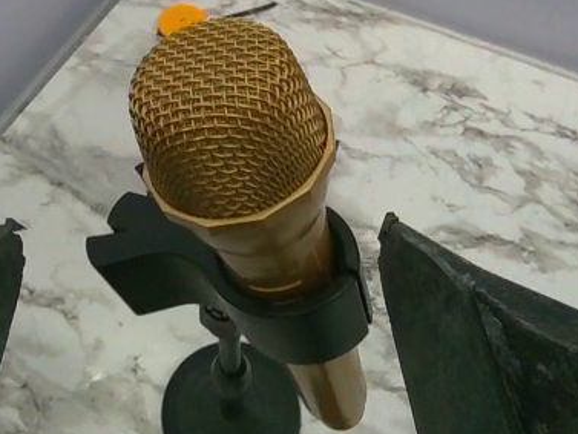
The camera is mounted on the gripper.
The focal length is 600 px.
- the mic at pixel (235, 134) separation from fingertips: 0.034 meters
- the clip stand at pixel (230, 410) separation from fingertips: 0.357 meters
